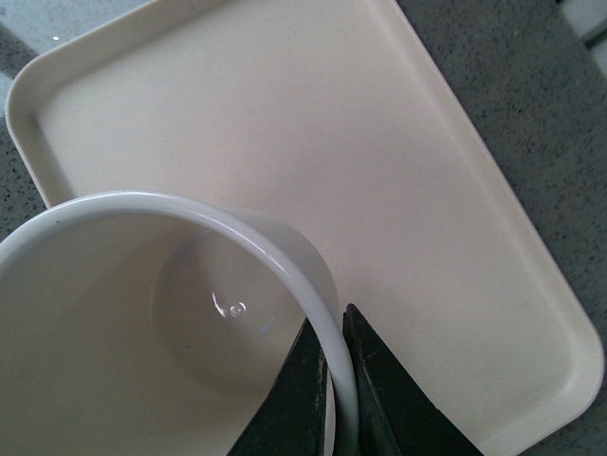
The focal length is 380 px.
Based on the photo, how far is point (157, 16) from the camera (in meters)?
0.21

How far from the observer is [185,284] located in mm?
171

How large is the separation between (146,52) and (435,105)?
17.0 cm

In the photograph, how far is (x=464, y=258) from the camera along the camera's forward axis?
21.4 centimetres

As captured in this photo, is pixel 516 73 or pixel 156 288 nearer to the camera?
pixel 156 288

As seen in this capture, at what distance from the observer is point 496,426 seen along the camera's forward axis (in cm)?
20.6

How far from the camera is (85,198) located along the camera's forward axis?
2.93 inches

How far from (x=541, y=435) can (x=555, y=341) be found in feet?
0.17

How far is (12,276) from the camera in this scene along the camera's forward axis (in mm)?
81

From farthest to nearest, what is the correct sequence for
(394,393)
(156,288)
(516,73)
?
(516,73) → (156,288) → (394,393)

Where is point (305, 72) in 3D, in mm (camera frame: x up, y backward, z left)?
(93, -219, -1)

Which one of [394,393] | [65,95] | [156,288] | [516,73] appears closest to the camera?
[394,393]

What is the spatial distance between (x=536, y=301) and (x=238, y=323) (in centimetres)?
16.8

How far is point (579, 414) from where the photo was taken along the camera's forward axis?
200 mm

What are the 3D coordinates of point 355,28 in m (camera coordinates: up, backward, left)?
(0.121, -0.224, -0.031)

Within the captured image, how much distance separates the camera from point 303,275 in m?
0.07

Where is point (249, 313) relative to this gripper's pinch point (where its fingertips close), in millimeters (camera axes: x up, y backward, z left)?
(-15, -74, 33)

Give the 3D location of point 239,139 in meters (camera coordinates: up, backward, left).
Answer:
(0.052, -0.212, 0.036)

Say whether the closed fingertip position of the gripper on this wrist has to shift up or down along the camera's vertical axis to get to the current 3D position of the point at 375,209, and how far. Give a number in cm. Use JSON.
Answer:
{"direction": "up", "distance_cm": 3.6}

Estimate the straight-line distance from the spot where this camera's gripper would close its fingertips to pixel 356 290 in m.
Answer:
0.11

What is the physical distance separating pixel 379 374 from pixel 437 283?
0.500 feet

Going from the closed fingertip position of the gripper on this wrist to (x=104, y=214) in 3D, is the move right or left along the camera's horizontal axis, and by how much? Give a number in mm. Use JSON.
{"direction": "left", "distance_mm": 48}

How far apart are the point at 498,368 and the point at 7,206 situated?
0.28m

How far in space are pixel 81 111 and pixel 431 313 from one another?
0.23 m

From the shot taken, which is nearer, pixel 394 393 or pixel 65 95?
pixel 394 393

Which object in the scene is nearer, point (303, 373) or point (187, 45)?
point (303, 373)

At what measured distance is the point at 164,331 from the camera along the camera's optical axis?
163 millimetres
